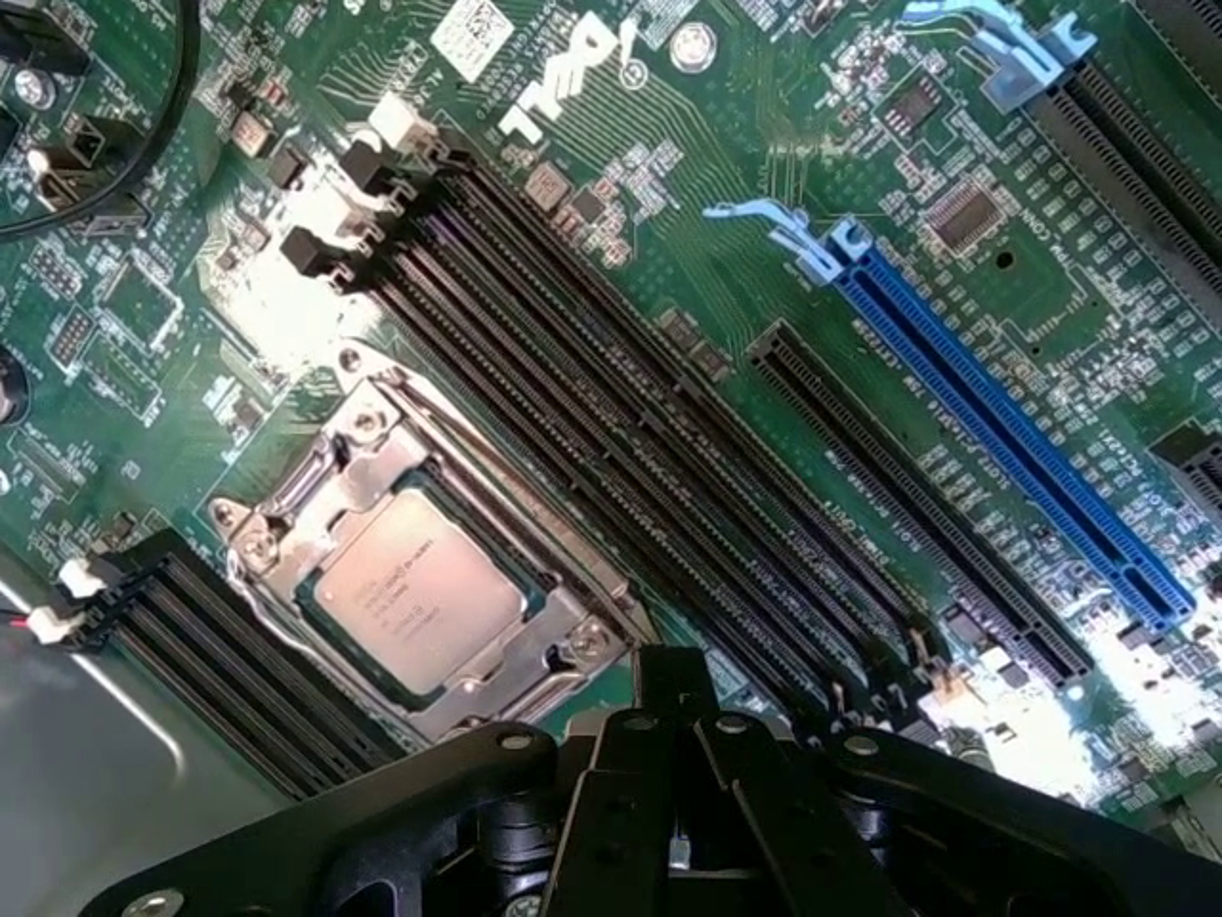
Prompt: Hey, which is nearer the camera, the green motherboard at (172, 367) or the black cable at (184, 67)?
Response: the black cable

